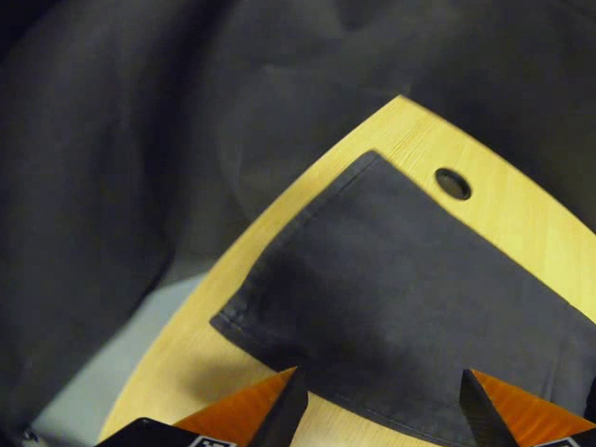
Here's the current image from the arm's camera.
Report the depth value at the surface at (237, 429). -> Approx. 81 mm
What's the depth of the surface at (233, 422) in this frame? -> Approx. 87 mm
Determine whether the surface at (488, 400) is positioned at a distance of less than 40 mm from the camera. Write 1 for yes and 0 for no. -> 0
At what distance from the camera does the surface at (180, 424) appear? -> Approx. 80 mm
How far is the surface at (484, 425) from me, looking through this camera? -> Approx. 74 mm
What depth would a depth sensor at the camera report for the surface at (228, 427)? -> Approx. 82 mm
